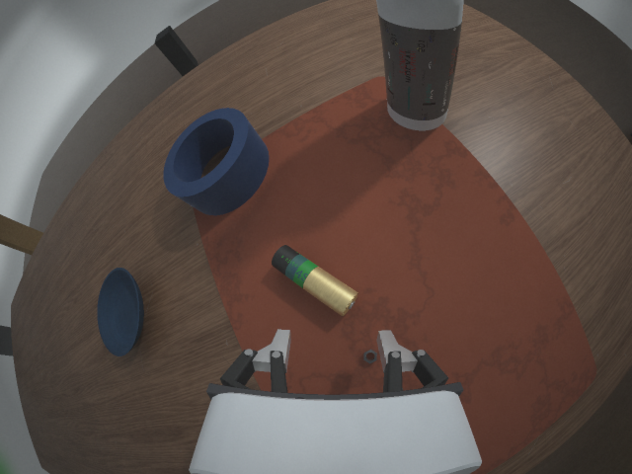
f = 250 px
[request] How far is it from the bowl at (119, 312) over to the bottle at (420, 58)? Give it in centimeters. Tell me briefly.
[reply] The distance separating the bowl at (119, 312) and the bottle at (420, 58) is roughly 41.7 centimetres.
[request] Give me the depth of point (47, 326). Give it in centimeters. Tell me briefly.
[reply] Point (47, 326) appears at a camera distance of 32.4 centimetres.
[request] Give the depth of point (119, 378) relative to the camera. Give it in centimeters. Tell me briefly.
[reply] The estimated depth of point (119, 378) from the camera is 22.8 centimetres.
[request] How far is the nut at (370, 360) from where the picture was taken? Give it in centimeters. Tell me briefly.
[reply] From where the picture was taken, the nut at (370, 360) is about 16.8 centimetres away.
